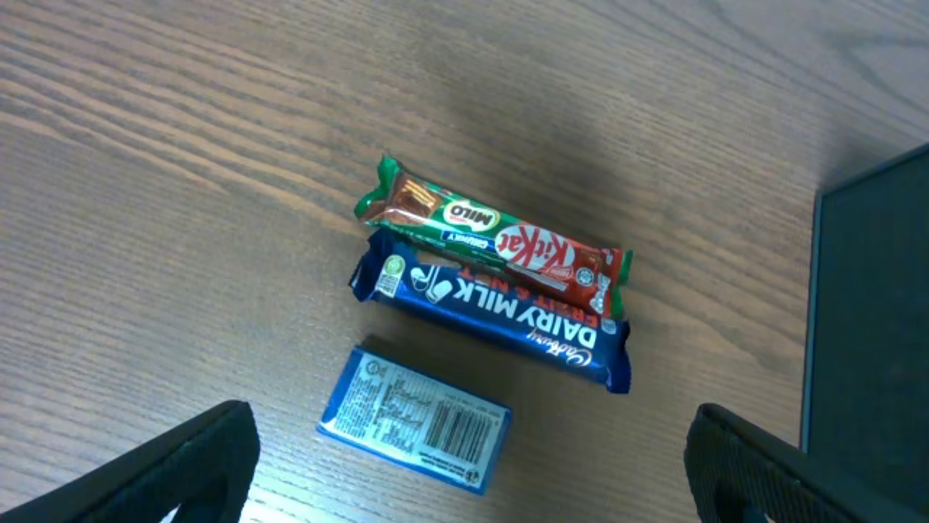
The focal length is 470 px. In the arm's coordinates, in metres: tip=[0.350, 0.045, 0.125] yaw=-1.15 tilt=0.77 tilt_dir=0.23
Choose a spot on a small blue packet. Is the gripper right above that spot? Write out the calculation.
Small blue packet: pixel (398, 414)
Going straight down, the gripper lands at: (418, 415)
Error right in the picture ~ -0.009 m
Error up in the picture ~ 0.001 m
Picture right, in the arm's axes = (cos(yaw), sin(yaw)) = (cos(-1.15), sin(-1.15)) = (0.408, -0.913)
Picture up, in the arm's axes = (-sin(yaw), cos(yaw)) = (0.913, 0.408)
Move = error right * picture right + error up * picture up = -0.009 * (0.408, -0.913) + 0.001 * (0.913, 0.408) = (-0.003, 0.009) m
Goal = tip + move = (0.350, 0.045) + (-0.003, 0.009) = (0.347, 0.054) m
Distance to move = sqrt((-0.003)**2 + 0.009**2) = 0.009 m
Lined up (within 0.02 m)? 0.009 < 0.02, so yes
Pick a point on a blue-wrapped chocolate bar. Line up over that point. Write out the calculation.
Blue-wrapped chocolate bar: pixel (408, 278)
Going straight down, the gripper lands at: (418, 415)
Error right in the picture ~ -0.006 m
Error up in the picture ~ 0.062 m
Picture right, in the arm's axes = (cos(yaw), sin(yaw)) = (cos(-1.15), sin(-1.15)) = (0.408, -0.913)
Picture up, in the arm's axes = (-sin(yaw), cos(yaw)) = (0.913, 0.408)
Move = error right * picture right + error up * picture up = -0.006 * (0.408, -0.913) + 0.062 * (0.913, 0.408) = (0.054, 0.031) m
Goal = tip + move = (0.350, 0.045) + (0.054, 0.031) = (0.404, 0.076) m
Distance to move = sqrt(0.054**2 + 0.031**2) = 0.062 m
Lined up already (within 0.02 m)? 0.062 >= 0.02, so no
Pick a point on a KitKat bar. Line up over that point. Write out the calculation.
KitKat bar: pixel (578, 273)
Going straight down, the gripper lands at: (418, 415)
Error right in the picture ~ 0.076 m
Error up in the picture ~ 0.067 m
Picture right, in the arm's axes = (cos(yaw), sin(yaw)) = (cos(-1.15), sin(-1.15)) = (0.408, -0.913)
Picture up, in the arm's axes = (-sin(yaw), cos(yaw)) = (0.913, 0.408)
Move = error right * picture right + error up * picture up = 0.076 * (0.408, -0.913) + 0.067 * (0.913, 0.408) = (0.092, -0.042) m
Goal = tip + move = (0.350, 0.045) + (0.092, -0.042) = (0.442, 0.003) m
Distance to move = sqrt(0.092**2 + (-0.042)**2) = 0.101 m
Lined up already (within 0.02 m)? 0.101 >= 0.02, so no
